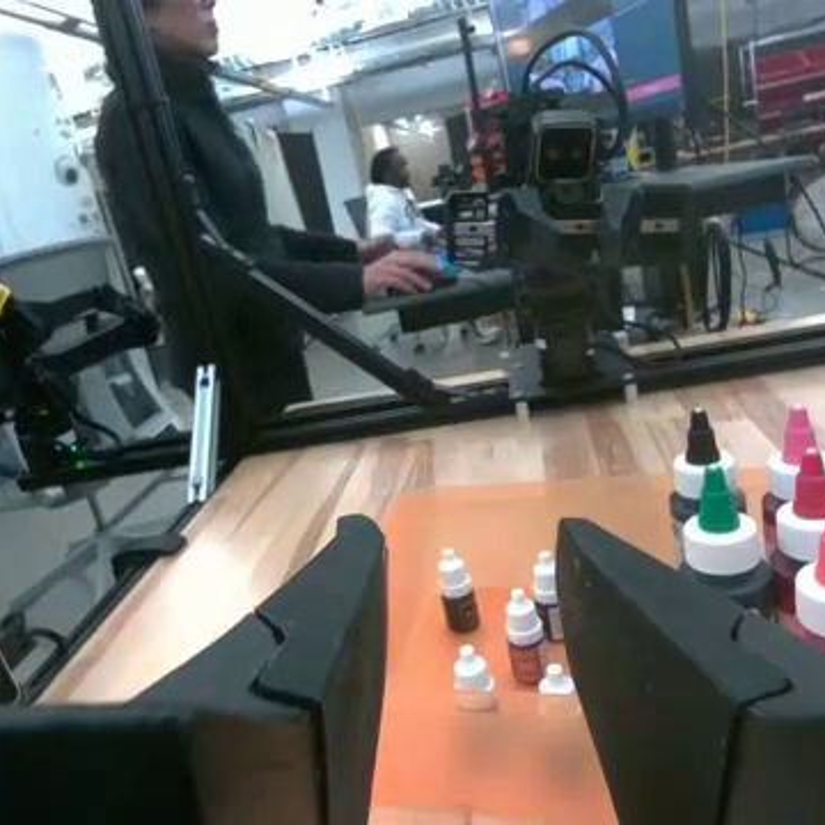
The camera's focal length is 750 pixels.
The orange tray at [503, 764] lies roughly 25.5 centimeters from the fingertips.
Given the white cap at [523, 622] and the bottle at [727, 564], the closer one to the gripper is the bottle.
